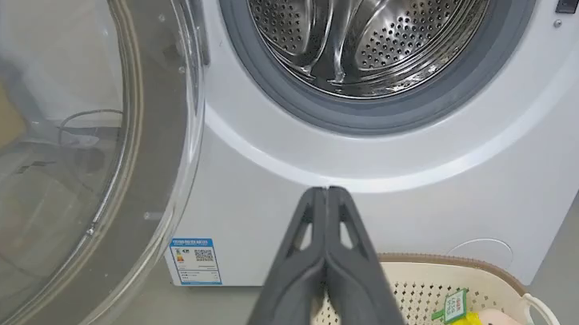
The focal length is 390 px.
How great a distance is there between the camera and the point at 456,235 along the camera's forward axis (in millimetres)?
560

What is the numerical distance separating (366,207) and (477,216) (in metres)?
0.16

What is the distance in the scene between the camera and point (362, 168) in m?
0.53

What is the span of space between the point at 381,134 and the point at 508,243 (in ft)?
0.91

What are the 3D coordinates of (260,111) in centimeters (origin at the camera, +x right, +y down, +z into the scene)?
(-3.7, -6.4, 49.8)

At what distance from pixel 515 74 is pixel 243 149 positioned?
34.7 centimetres

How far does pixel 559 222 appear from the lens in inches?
21.08

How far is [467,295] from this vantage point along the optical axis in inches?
20.64

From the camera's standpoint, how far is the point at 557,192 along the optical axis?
0.51 meters

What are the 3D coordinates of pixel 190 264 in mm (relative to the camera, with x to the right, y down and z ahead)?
(-156, 161, 633)

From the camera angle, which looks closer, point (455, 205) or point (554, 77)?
point (554, 77)

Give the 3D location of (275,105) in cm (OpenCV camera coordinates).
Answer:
(-1.8, -7.0, 49.4)

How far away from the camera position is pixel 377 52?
0.81 m

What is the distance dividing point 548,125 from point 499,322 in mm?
252

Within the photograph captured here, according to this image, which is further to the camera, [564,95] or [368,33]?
[368,33]

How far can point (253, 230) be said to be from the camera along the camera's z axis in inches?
22.99

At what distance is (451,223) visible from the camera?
549 mm

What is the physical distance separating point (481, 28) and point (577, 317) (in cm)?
51.6

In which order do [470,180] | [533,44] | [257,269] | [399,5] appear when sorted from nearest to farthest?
[533,44]
[470,180]
[257,269]
[399,5]

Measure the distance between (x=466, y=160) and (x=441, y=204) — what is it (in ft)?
0.24

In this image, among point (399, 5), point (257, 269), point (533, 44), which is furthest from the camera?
point (399, 5)

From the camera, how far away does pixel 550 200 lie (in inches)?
20.26
